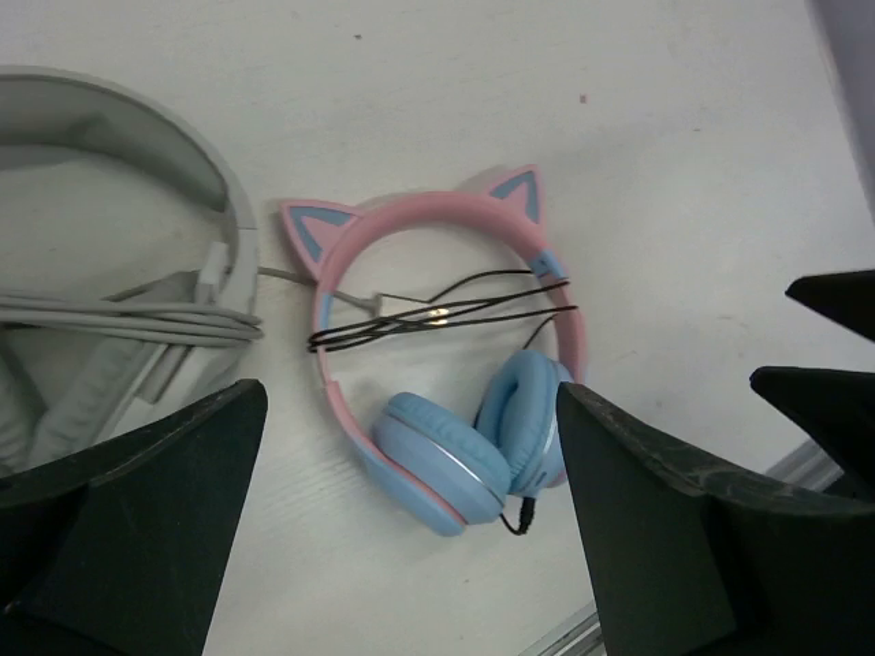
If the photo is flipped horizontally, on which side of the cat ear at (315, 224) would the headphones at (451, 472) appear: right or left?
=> left
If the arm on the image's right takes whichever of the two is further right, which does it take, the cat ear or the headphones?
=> the headphones
